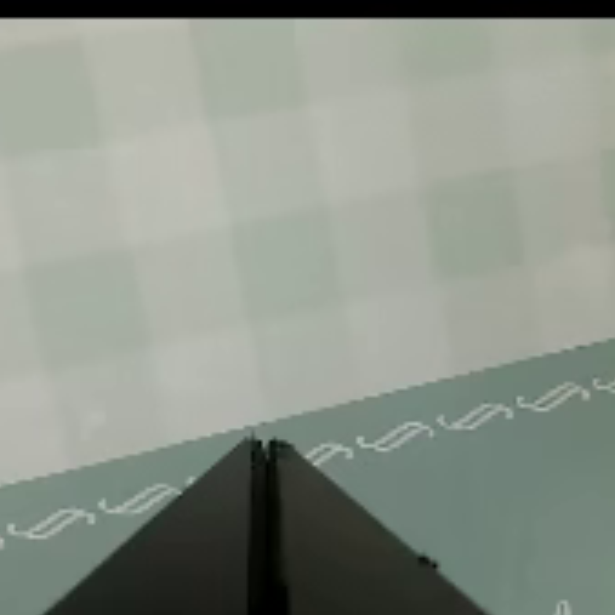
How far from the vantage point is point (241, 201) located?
33.4 cm

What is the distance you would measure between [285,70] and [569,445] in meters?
0.193

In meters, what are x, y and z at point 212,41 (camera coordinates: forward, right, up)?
(0.329, -0.035, 0.099)

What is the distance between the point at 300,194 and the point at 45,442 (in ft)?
0.442

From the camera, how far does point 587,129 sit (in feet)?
1.189

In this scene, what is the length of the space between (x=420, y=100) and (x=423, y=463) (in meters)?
0.145

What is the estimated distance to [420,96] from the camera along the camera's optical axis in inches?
13.65

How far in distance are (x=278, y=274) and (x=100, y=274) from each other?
0.222ft

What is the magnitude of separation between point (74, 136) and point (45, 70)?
2.5 centimetres

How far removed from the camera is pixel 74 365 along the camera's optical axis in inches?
12.77

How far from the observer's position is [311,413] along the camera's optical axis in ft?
1.131

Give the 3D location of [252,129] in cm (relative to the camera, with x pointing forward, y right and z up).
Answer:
(33.4, -2.1, 6.8)

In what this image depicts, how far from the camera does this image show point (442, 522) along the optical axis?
35.9 centimetres

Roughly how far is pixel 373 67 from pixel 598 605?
0.246 m

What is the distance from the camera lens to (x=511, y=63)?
1.161 feet

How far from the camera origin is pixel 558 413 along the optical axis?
367 millimetres

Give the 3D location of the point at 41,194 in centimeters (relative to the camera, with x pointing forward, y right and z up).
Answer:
(31.9, -9.7, 4.1)

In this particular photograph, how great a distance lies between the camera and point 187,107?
1.076 feet
